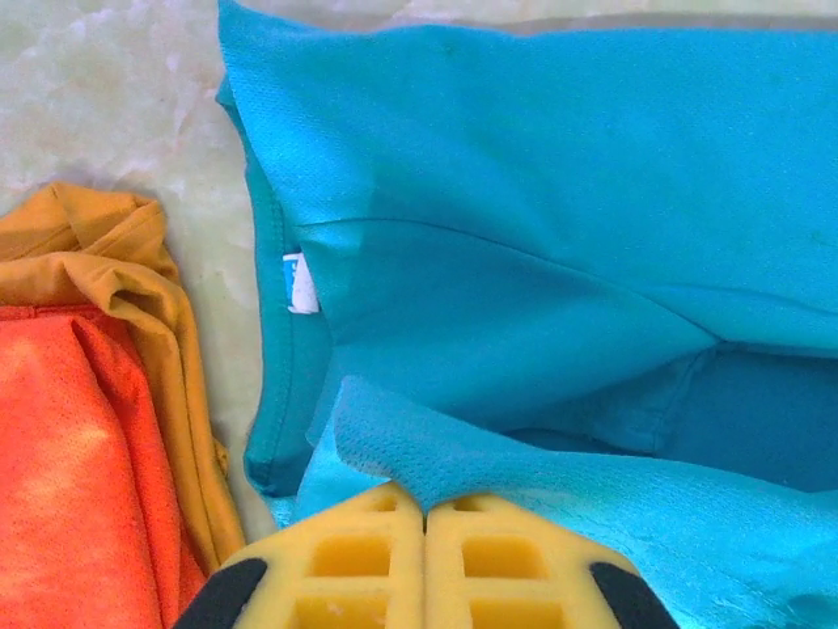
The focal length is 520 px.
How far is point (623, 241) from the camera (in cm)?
19.7
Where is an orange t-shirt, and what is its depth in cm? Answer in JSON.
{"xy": [85, 265], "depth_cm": 19.1}
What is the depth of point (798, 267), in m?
0.190
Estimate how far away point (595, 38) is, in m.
0.191
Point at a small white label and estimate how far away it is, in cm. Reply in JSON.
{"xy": [301, 295], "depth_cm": 20.9}
